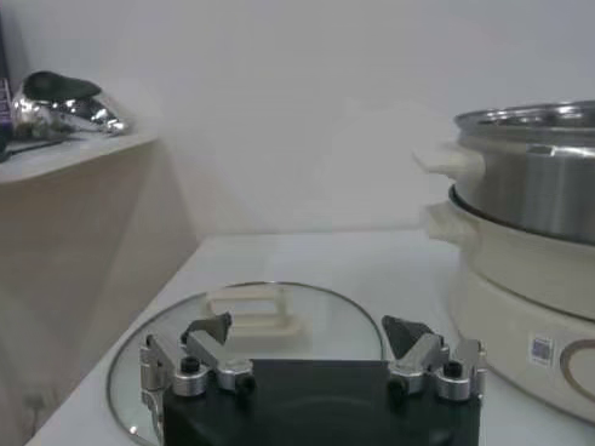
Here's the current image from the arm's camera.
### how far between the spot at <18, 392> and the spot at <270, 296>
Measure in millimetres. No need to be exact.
975

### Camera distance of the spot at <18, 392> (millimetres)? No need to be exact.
1002

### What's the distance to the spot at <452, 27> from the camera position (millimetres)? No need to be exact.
649

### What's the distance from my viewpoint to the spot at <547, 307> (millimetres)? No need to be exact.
301

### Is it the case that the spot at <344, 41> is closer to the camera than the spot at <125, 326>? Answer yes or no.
Yes.

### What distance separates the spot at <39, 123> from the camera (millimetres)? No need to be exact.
677

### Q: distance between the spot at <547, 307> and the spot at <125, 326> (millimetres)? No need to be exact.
846

